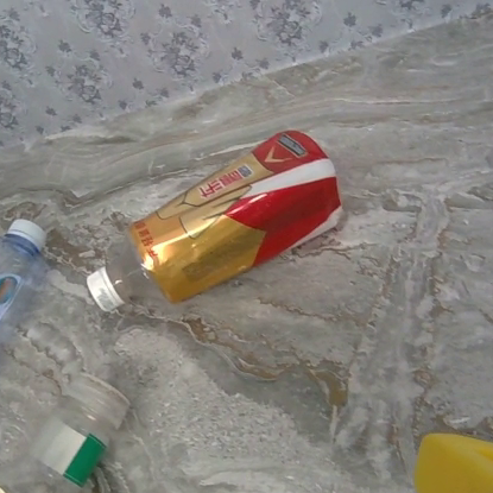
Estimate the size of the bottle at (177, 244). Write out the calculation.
True size: about 18.1 cm
Endpoints: (90, 288), (333, 166)
Size in pixels = sqrt((333 - 90)^2 + (288 - 166)^2) = 272 px
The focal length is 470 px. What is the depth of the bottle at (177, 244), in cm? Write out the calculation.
Distance = focal length * true size / size in pixels = 470 * 18.1 / 272 = 31.3 cm
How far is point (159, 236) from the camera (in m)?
0.304
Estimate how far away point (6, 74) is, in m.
0.525
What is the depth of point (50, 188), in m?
0.494
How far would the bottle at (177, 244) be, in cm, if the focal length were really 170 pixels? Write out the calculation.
Distance = focal length * true size / size in pixels = 170 * 18.1 / 272 = 11.3 cm
